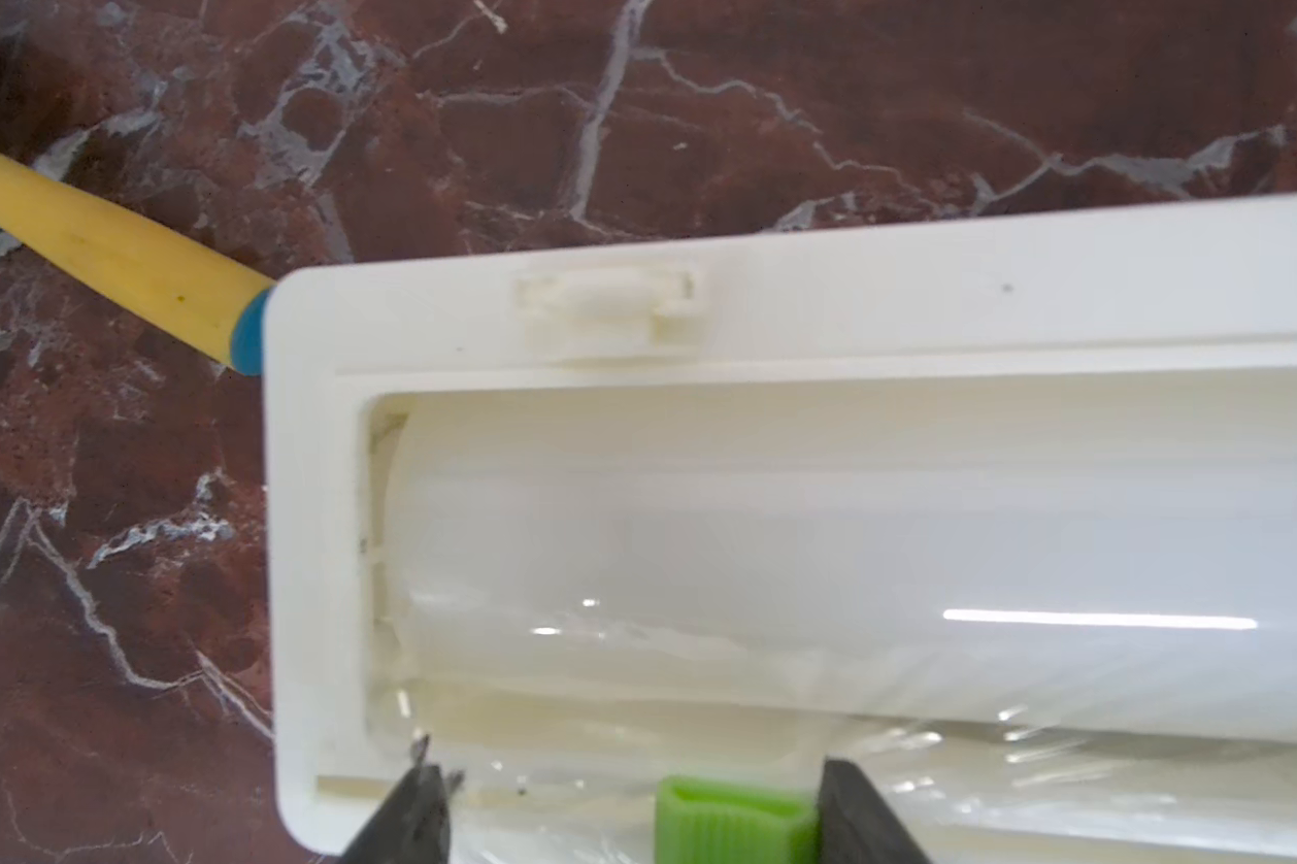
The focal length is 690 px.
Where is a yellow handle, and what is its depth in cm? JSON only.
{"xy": [181, 286], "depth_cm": 18.0}
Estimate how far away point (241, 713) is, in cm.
20.9
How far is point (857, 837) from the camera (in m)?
0.079
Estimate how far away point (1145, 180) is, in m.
0.156
